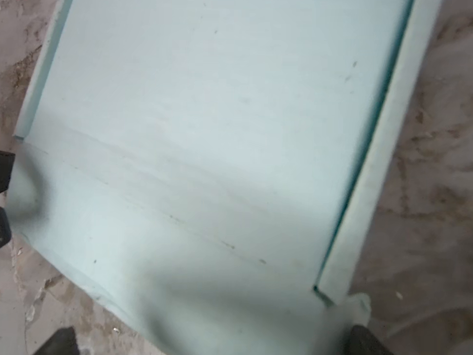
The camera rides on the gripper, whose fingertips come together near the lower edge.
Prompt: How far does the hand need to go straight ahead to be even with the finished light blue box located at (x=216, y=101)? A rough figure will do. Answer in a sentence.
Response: Looking down the gripper's axis, the fingertips are behind the finished light blue box located at (x=216, y=101) by 0.04 meters.

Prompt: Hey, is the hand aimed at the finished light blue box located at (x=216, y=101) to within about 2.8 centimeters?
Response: no

